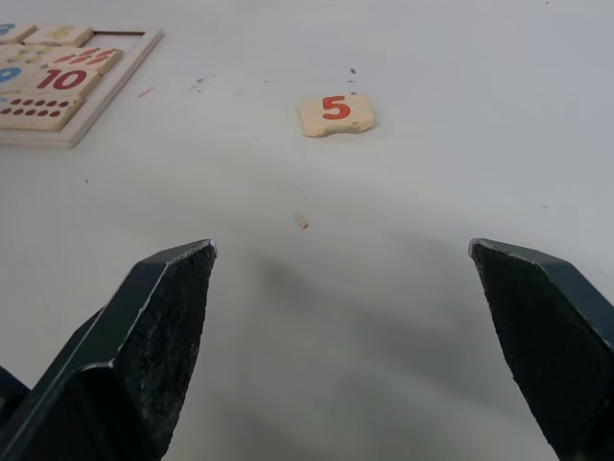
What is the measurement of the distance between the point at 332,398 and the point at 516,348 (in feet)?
0.164

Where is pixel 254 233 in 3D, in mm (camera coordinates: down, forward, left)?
(1, 143, 20)

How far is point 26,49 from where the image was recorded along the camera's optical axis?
240 mm

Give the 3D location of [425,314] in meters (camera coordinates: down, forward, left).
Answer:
(0.026, 0.116, -0.037)

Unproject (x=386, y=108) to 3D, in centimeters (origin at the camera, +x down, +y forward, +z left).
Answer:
(-6.4, 19.5, -4.1)

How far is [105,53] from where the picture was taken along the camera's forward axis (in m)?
0.235

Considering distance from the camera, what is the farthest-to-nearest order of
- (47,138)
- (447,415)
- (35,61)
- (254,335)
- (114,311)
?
1. (35,61)
2. (47,138)
3. (254,335)
4. (447,415)
5. (114,311)

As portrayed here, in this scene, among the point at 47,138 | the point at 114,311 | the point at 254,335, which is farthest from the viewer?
the point at 47,138

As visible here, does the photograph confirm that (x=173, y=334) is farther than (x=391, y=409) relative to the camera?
No

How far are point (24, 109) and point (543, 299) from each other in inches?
9.55

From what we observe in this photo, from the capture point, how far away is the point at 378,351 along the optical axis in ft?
0.366

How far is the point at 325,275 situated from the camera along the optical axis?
0.130 meters

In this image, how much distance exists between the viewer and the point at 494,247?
0.298 feet

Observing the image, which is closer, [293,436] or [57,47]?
[293,436]

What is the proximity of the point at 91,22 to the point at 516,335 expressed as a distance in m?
0.333

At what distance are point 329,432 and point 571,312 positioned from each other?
0.066 metres

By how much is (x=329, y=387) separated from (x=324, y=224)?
0.061 metres

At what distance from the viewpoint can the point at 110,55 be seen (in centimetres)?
23.2

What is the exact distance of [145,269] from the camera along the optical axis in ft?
0.239

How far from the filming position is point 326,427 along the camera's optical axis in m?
0.099

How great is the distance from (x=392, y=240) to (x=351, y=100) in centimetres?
9.3

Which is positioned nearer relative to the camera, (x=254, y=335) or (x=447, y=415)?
(x=447, y=415)

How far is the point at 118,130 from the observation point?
190 millimetres
